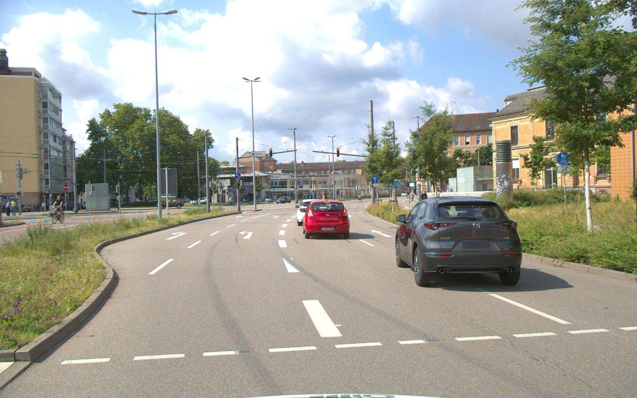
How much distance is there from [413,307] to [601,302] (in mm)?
2756

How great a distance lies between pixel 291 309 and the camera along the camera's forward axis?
24.5ft

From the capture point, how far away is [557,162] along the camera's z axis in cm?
2503

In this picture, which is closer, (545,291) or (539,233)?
(545,291)

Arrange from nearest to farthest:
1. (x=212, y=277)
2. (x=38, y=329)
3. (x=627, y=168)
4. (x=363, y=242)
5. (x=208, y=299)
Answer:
(x=38, y=329)
(x=208, y=299)
(x=212, y=277)
(x=363, y=242)
(x=627, y=168)

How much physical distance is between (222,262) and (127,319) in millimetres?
6171

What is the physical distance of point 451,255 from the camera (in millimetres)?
8591

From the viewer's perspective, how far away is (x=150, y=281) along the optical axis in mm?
10142

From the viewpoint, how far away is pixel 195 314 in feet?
23.5

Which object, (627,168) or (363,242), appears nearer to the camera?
(363,242)

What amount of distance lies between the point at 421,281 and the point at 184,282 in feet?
14.2

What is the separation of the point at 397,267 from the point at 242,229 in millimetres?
15863

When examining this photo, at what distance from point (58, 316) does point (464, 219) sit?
19.6 feet

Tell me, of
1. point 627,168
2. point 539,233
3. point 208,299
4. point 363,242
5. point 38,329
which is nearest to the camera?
point 38,329

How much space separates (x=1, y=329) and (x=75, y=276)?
3.03m

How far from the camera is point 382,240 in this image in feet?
63.7

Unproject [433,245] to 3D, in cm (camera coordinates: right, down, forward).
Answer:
(177, 77, 865)

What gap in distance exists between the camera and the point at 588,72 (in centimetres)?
1145

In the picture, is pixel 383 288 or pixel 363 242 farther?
pixel 363 242

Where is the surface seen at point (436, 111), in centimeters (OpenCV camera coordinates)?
(504, -358, 2388)

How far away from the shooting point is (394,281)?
10.0 m

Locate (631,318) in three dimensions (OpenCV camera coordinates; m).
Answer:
(3.88, 1.48, 6.75)

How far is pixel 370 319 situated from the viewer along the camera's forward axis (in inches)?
268
